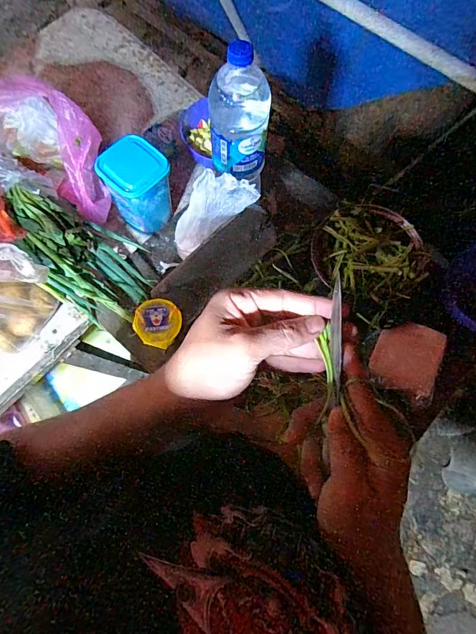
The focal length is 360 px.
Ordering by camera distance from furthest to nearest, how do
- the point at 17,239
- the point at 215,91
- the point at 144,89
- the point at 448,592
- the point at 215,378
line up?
the point at 448,592 → the point at 144,89 → the point at 17,239 → the point at 215,91 → the point at 215,378

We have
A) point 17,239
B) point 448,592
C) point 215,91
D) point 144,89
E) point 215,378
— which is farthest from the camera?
point 448,592

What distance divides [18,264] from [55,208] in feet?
0.534

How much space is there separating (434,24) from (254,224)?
2.390 feet

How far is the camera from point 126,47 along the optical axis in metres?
0.839

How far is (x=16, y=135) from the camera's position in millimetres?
628

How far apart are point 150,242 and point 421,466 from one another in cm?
124.8

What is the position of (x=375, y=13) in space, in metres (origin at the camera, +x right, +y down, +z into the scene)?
(0.341, -0.753, 0.902)

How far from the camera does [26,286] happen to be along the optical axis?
61.5cm

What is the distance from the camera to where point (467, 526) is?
4.153ft

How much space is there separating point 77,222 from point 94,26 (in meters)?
0.577

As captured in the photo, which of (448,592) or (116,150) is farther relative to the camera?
(448,592)

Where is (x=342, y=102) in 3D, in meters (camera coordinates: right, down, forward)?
(0.350, -0.722, 1.220)

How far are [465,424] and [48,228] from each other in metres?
1.454

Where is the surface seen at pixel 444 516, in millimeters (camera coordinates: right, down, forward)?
(728, 707, 1284)

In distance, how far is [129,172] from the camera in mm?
595

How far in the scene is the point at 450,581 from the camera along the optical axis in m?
1.220

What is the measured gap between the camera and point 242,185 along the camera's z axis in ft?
1.619

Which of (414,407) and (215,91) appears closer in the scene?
(215,91)

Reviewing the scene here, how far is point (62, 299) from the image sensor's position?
0.631 meters

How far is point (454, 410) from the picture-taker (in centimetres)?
133.3

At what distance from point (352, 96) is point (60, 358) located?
3.888ft

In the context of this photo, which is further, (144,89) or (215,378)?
(144,89)
